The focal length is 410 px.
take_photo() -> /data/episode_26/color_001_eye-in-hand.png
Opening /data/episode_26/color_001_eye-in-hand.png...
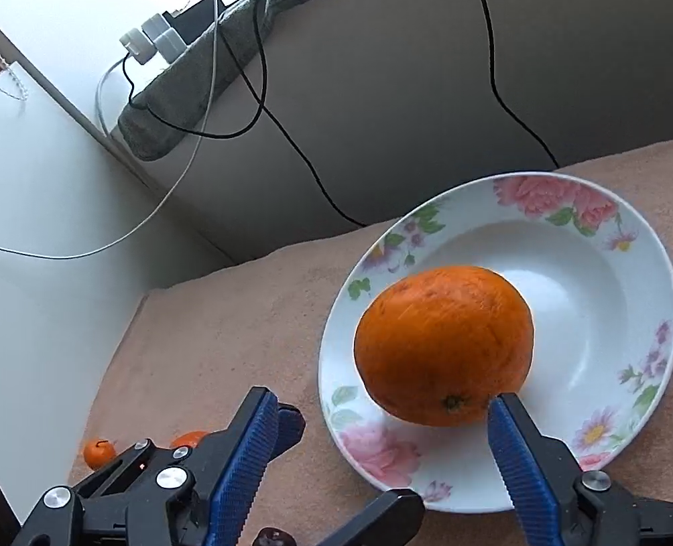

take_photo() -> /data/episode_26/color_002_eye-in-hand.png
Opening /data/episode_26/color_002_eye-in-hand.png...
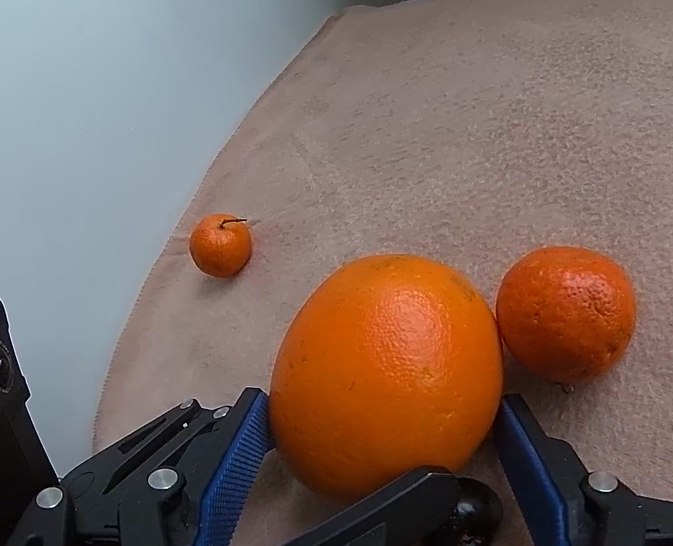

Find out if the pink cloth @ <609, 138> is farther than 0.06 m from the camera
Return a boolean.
True

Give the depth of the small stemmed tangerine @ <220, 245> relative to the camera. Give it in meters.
About 0.226 m

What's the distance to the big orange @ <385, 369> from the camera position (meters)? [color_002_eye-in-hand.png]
About 0.088 m

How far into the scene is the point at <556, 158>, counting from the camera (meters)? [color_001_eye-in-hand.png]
About 0.365 m

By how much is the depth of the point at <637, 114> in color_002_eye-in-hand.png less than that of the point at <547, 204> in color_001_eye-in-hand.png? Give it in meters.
0.077 m

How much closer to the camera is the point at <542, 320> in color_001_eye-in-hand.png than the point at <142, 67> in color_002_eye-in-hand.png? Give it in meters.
0.063 m

